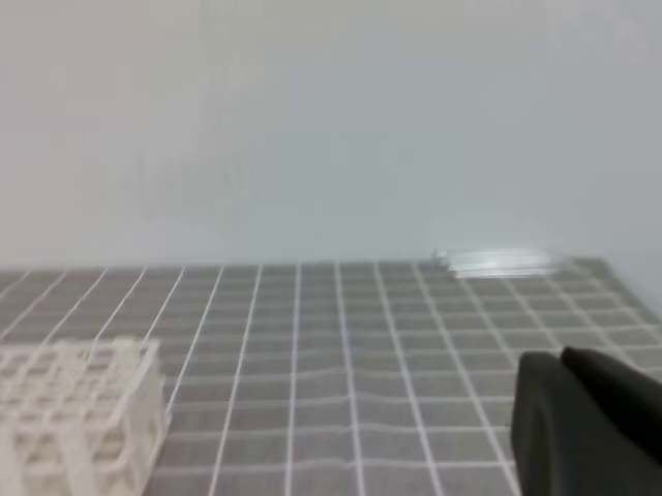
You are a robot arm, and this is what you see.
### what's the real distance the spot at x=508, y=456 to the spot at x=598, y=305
approx. 30.0 cm

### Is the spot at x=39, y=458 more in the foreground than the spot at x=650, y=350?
yes

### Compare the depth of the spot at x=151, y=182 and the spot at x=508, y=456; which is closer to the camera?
the spot at x=508, y=456

